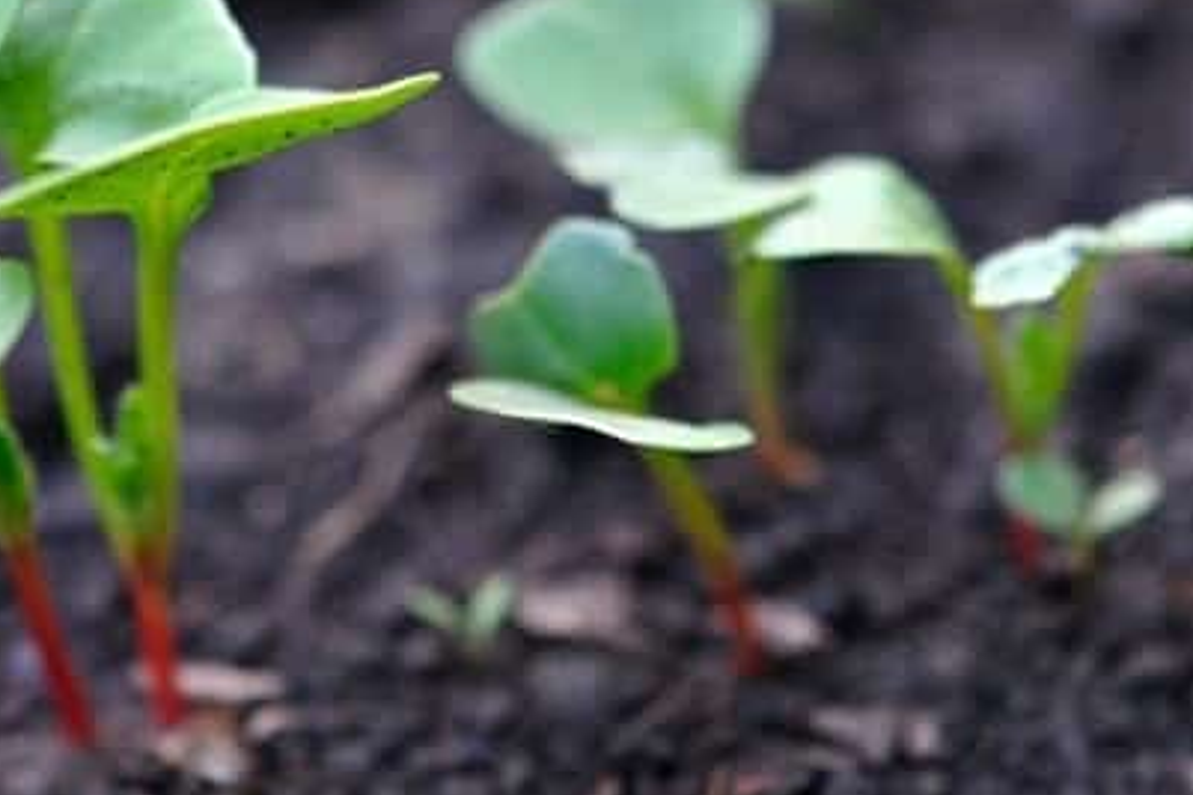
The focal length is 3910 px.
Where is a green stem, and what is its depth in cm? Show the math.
Location: (159, 370)
Opposite edges: (156, 215), (165, 558)
Apparent size = √((165 - 156)² + (558 - 215)²) = 343 px
Physical size ≈ 1.8 cm
Depth = focal length · physical size / apparent size = 3910 · 1.8 / 343 = 20.5 cm
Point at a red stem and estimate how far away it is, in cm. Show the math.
Location: (52, 644)
Opposite edges: (16, 546), (87, 748)
Apparent size = √((87 - 16)² + (748 - 546)²) = 214 px
Physical size ≈ 1.1 cm
Depth = focal length · physical size / apparent size = 3910 · 1.1 / 214 = 20.1 cm
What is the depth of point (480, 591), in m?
0.225
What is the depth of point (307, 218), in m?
0.259
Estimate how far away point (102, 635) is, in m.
0.224
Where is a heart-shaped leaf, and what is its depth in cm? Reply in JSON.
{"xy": [194, 150], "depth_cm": 18.5}
